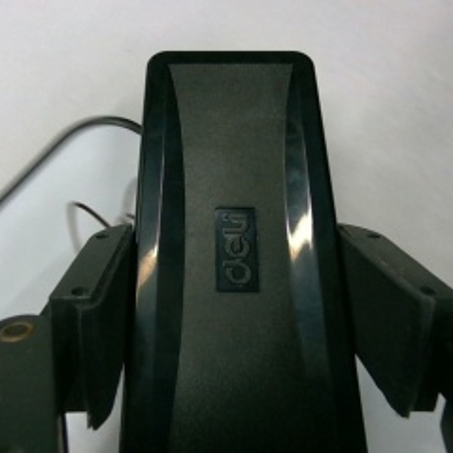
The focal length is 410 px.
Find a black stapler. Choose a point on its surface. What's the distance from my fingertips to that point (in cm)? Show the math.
Where the fingertips would meet: at (235, 253), depth ≈ 11.4 cm
Black stapler: at (238, 234), depth ≈ 8.7 cm
Forward = object depth − fingertip depth = 8.7 − 11.4 = -2.7 cm
Right of the fingertips ≈ -0.1 cm
Down from the fingertips ≈ -0.6 cm
Total distance = √(forward² + right² + down²) = √((-2.7)² + (-0.1)² + (-0.6)²) = 2.8 cm
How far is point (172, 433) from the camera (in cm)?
7.2
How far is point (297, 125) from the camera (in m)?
0.098
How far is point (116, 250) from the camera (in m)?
0.083
